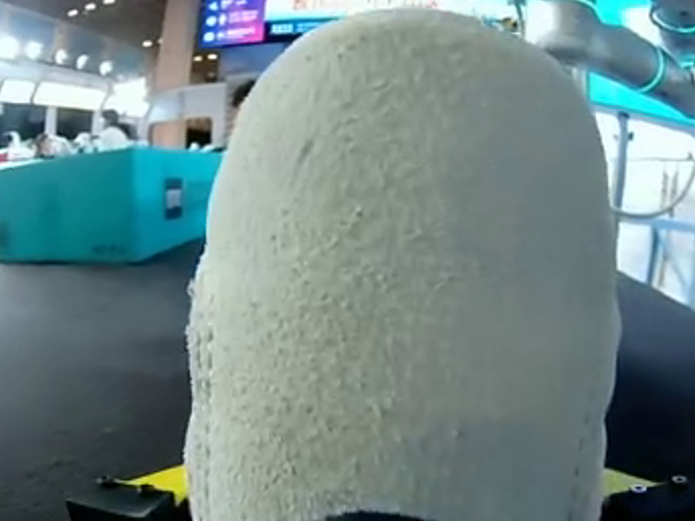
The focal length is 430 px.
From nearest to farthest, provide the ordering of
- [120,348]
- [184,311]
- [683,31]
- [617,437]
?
1. [617,437]
2. [120,348]
3. [184,311]
4. [683,31]

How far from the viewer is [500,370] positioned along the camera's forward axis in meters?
0.048

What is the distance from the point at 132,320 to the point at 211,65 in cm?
679.9

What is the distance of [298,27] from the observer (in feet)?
18.697

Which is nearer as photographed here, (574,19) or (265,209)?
(265,209)

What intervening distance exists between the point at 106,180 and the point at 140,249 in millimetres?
96

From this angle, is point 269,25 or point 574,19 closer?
point 574,19

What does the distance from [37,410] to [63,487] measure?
0.225 ft

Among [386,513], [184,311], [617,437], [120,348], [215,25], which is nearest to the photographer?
[386,513]

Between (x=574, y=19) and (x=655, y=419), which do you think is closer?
(x=655, y=419)

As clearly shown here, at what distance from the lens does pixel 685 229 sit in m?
1.964

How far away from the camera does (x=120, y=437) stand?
158mm

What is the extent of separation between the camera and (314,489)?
47 mm

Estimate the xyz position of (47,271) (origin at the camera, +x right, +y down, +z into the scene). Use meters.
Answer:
(-0.375, 0.003, 0.437)

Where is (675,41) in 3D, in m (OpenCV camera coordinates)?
(0.499, -0.370, 0.462)

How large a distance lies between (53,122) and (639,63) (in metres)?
6.811

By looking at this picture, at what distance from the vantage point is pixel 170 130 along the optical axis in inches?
219.90

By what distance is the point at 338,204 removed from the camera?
5.2cm

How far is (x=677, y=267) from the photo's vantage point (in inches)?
93.18

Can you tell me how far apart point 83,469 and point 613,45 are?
68.4cm

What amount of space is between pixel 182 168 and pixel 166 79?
6330mm

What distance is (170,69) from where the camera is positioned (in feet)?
18.685

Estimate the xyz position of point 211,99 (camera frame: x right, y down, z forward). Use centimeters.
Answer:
(-194.0, -226.1, 550.7)
